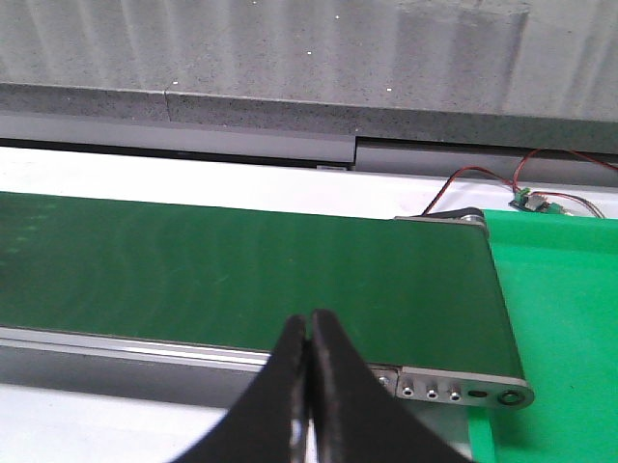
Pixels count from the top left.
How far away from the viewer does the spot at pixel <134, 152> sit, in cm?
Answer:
63.1cm
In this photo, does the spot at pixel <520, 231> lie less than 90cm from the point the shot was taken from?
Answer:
yes
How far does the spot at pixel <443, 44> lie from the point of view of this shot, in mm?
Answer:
710mm
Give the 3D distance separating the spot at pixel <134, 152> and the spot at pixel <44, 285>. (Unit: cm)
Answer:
30.8cm
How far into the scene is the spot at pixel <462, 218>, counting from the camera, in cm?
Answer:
41.8cm
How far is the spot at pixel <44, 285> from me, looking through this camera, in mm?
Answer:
357mm
